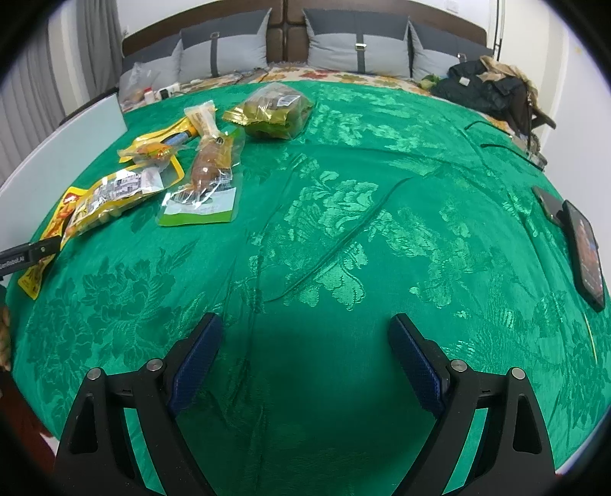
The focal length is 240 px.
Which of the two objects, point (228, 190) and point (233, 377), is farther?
point (228, 190)

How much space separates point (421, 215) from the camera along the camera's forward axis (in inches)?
6.55

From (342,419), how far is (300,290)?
73 millimetres

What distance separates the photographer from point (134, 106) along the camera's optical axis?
2.872 ft

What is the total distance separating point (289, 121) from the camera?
211 millimetres

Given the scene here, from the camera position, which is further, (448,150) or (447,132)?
(447,132)

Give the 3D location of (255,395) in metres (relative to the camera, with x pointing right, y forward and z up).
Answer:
(-0.022, 0.096, -0.068)

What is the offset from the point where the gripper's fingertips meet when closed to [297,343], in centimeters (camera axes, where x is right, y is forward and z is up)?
(-0.3, -1.6, -0.9)

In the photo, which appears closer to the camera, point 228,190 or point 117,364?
point 117,364

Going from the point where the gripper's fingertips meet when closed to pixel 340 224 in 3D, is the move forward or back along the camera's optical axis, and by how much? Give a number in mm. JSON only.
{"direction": "forward", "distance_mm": 32}

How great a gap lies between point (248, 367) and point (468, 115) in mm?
641

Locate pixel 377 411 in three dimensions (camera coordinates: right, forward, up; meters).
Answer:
(0.036, 0.089, -0.075)

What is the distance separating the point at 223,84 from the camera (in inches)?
31.93

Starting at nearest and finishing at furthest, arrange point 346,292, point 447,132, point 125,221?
point 346,292 → point 125,221 → point 447,132

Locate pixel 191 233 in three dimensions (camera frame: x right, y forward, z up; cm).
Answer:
(-8.1, 16.0, 1.4)

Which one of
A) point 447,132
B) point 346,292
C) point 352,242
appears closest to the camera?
point 346,292

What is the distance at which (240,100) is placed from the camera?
1.225ft

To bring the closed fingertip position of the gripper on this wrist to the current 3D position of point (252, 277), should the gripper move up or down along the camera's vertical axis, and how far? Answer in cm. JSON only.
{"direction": "up", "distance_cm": 2.2}

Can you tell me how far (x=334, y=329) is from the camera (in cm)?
11.6

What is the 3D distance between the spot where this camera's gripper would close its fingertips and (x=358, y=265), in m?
0.046

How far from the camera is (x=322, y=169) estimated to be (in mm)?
202

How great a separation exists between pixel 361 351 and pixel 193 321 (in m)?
0.093

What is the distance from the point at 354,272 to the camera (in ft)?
0.450

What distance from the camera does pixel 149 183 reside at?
7.03 inches

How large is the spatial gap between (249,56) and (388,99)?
3.359 ft

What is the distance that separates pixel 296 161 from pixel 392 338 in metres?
0.176

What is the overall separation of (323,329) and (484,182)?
0.807 ft
